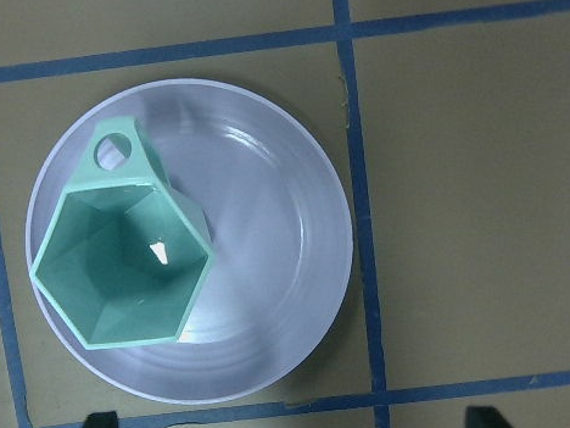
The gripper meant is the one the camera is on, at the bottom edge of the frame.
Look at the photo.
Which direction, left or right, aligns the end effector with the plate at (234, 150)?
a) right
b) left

b) left

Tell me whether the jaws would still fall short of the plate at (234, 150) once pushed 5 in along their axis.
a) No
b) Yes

b) Yes

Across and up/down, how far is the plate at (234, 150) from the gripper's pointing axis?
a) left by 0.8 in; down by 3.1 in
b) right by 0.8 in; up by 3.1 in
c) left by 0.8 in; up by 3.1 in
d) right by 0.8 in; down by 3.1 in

c) left by 0.8 in; up by 3.1 in

